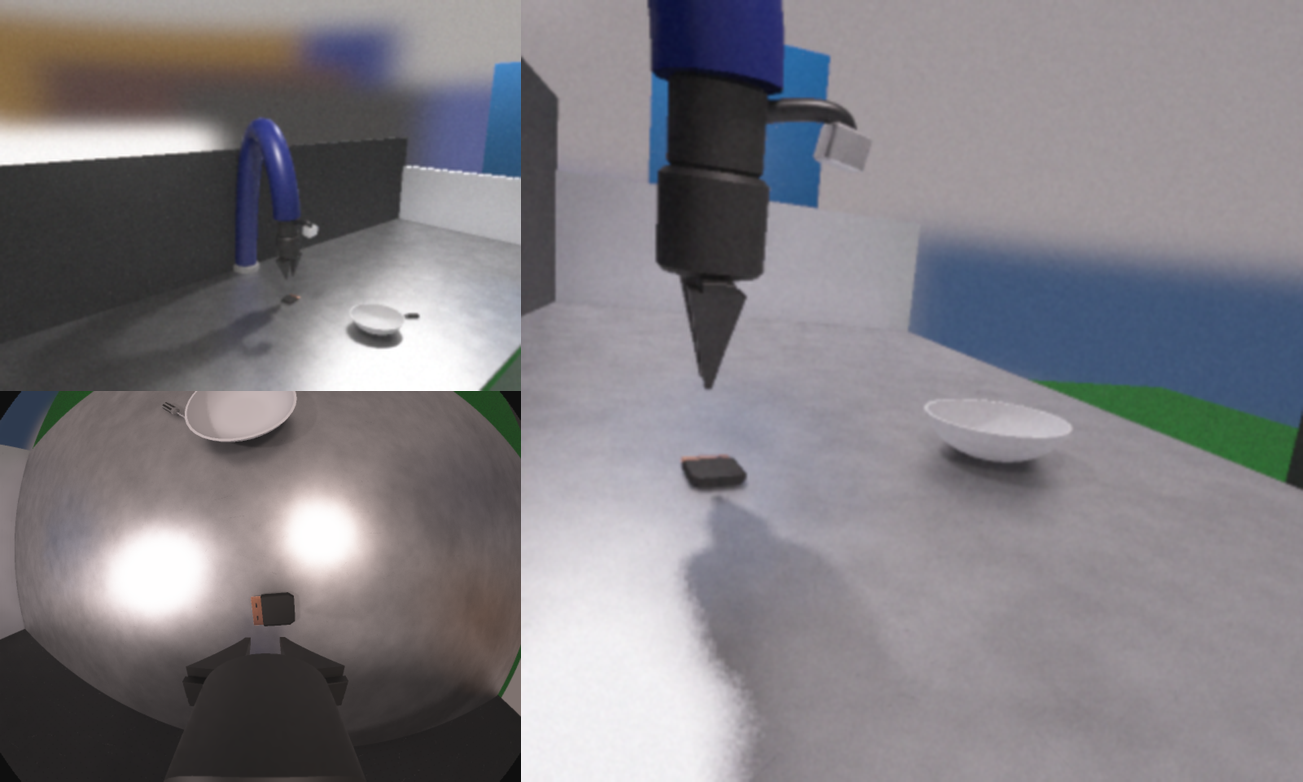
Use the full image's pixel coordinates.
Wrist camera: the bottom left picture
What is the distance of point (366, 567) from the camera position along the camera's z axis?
198 mm

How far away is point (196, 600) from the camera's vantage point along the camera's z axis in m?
0.227

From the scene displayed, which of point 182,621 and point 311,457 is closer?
point 311,457

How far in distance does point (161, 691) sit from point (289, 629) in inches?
9.86

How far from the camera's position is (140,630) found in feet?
0.814

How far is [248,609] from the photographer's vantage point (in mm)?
222

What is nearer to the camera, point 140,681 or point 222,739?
point 222,739

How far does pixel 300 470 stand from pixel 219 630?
21.4cm

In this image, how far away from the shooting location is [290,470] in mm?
187

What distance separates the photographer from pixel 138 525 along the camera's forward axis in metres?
0.218

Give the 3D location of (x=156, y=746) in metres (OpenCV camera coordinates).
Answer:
(-0.190, 0.293, 0.228)

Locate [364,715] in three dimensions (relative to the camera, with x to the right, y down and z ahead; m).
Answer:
(0.173, 0.214, 0.238)

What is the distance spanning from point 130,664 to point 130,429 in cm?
40.8

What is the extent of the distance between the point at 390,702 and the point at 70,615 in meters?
0.657

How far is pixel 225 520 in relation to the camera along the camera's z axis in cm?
20.6

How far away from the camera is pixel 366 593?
0.204 meters

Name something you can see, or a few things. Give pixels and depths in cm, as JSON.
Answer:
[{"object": "plug", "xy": [273, 610], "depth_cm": 21.0}, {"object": "screwdriver", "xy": [172, 409], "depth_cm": 16.9}, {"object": "bowl", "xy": [237, 413], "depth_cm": 17.3}]
